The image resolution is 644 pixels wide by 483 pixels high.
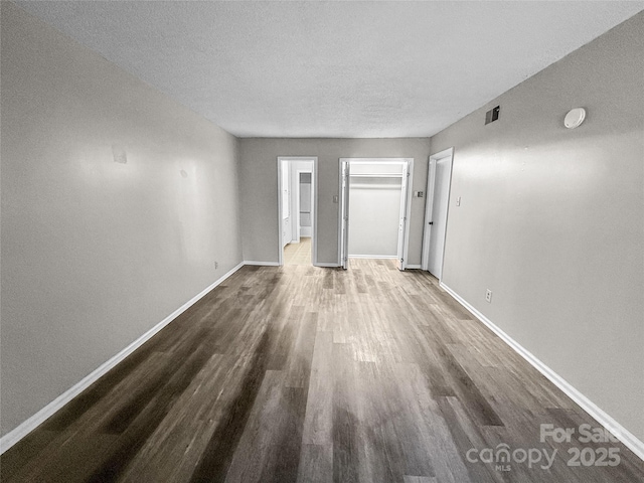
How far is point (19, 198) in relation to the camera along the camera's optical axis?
4.95 ft

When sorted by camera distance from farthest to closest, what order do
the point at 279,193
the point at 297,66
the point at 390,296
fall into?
the point at 279,193 > the point at 390,296 > the point at 297,66

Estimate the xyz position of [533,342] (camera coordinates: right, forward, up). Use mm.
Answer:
(1788, 2268, -854)

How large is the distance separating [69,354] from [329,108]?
10.7 feet

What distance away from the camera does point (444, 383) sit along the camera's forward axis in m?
2.05

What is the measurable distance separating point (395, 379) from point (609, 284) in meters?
1.51

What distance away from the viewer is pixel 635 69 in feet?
5.00

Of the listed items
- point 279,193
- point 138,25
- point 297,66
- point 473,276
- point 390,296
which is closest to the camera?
point 138,25

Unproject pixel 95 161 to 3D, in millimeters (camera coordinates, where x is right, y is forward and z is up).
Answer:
(-1687, 1998, 595)

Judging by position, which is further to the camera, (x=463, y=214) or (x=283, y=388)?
(x=463, y=214)

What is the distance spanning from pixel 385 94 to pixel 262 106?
1410mm

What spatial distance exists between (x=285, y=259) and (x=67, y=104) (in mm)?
4573

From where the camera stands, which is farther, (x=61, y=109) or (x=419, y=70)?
(x=419, y=70)

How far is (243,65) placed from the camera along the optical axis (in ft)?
7.13

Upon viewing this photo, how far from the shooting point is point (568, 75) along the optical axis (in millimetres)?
1960

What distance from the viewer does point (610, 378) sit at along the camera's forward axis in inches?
64.7

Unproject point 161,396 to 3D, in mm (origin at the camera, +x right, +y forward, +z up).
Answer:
(-1129, 1890, -1093)

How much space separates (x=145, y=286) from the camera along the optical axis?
259cm

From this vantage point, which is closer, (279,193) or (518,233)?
(518,233)

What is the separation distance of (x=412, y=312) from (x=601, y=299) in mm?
1808

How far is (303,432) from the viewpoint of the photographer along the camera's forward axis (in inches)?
63.7

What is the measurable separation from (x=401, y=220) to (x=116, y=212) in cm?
435

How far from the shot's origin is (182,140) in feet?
10.4
